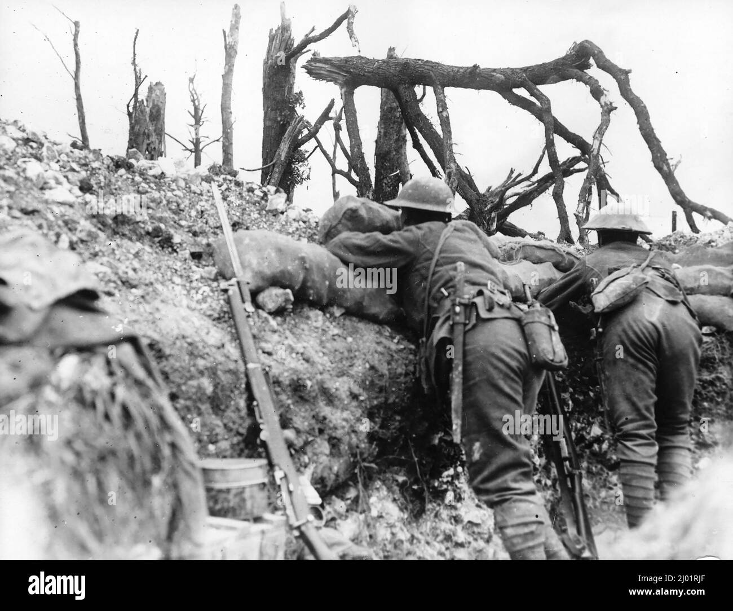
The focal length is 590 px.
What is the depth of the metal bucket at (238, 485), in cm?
270.3
